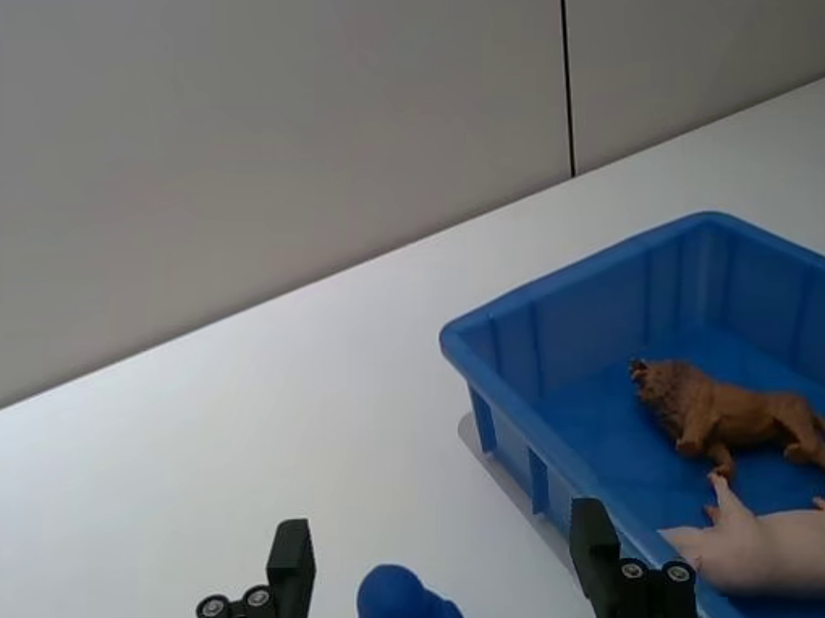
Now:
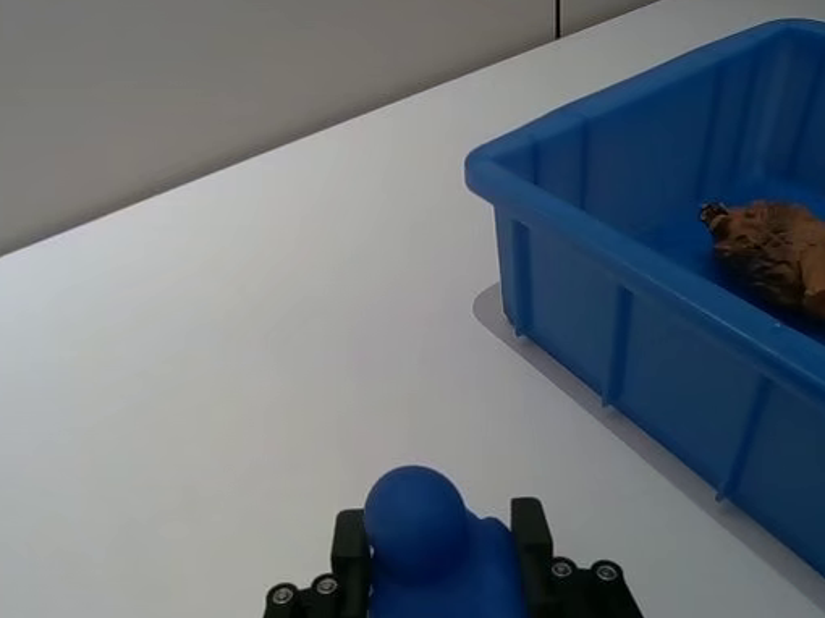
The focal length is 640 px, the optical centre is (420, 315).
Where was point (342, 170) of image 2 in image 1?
[377, 300]
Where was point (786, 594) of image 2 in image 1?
out of view
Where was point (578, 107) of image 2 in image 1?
[527, 292]
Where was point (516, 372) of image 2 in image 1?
[480, 482]
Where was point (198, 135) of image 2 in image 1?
[269, 268]
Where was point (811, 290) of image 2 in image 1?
[681, 440]
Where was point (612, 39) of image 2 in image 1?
[615, 180]
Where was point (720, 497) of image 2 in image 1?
hidden
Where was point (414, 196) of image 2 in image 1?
[429, 327]
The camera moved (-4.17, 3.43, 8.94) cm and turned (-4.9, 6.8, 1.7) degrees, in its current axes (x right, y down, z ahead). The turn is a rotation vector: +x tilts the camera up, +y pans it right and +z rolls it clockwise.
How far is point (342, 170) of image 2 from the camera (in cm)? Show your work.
In image 1: (377, 300)
Lens distortion: small
Corrected for the turn = (377, 300) rotated by (4.9, -6.8, -1.7) degrees = (298, 247)
Disparity in y = 247 - 170 = 77 px
Pixels from centre = 247 - 315 = -68 px
Depth = (focal length * move down - pixels from centre * move ahead) / disparity = (640 * 3.43 - (-68) * 8.94) / 77 = (2195.2 - (-607.92)) / 77 = 2803.12 / 77 = 36.4 cm
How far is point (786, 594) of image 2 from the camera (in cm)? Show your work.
In image 1: out of view, so can't triangulate
Depth ~ 16.6 cm
